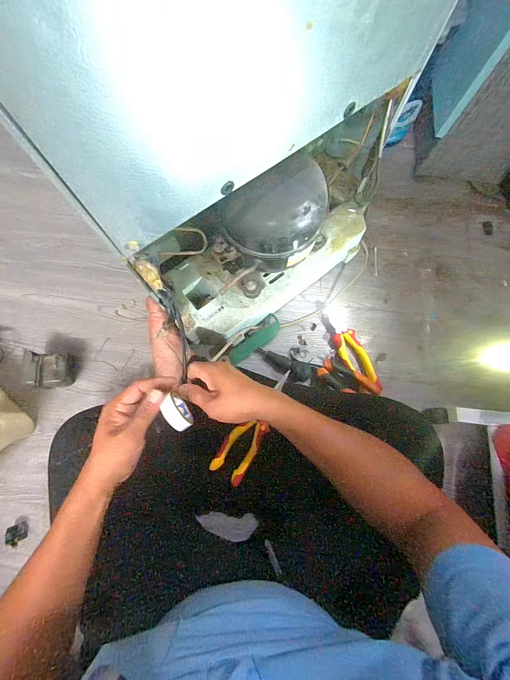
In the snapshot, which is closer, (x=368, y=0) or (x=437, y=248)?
(x=368, y=0)

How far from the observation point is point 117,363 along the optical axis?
0.583 meters

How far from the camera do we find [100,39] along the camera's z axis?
0.365 metres

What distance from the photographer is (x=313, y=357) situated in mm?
567

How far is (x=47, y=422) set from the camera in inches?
21.67

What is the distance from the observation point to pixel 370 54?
360 mm

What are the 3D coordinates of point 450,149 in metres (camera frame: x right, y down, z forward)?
(0.448, -0.436, 0.647)

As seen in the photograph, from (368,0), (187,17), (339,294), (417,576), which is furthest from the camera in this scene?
(339,294)

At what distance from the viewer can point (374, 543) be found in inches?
13.63

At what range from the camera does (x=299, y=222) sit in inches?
15.13

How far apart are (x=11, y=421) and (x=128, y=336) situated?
252mm

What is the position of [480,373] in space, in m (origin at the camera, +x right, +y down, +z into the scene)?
(0.392, 0.058, 0.490)

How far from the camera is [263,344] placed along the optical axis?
0.573 m

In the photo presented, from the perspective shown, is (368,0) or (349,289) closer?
(368,0)

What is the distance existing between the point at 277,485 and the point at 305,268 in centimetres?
39.4

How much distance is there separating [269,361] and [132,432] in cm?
30.3

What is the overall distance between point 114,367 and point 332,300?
1.563ft

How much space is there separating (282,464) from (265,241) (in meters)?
0.335

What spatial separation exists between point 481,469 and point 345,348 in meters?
0.309

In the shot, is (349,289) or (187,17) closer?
(187,17)

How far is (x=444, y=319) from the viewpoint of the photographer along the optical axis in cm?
56.9

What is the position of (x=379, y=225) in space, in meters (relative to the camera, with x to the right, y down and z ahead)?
(0.287, -0.263, 0.651)

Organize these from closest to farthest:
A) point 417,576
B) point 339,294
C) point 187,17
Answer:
point 417,576
point 187,17
point 339,294
